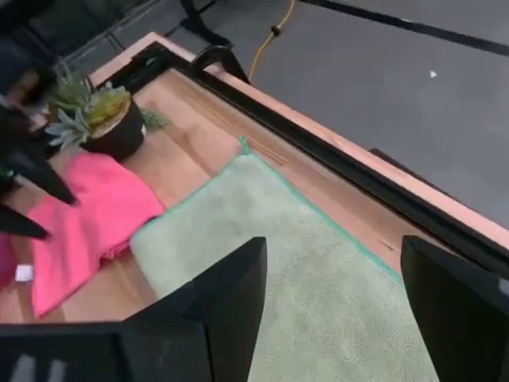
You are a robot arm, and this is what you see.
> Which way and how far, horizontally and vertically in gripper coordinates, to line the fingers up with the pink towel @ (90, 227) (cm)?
left by 27.4, down by 13.2
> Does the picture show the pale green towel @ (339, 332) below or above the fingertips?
below
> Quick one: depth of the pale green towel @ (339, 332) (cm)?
28.9
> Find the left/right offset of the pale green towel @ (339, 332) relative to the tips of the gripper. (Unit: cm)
right by 1.9
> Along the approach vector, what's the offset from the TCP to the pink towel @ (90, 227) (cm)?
28.0
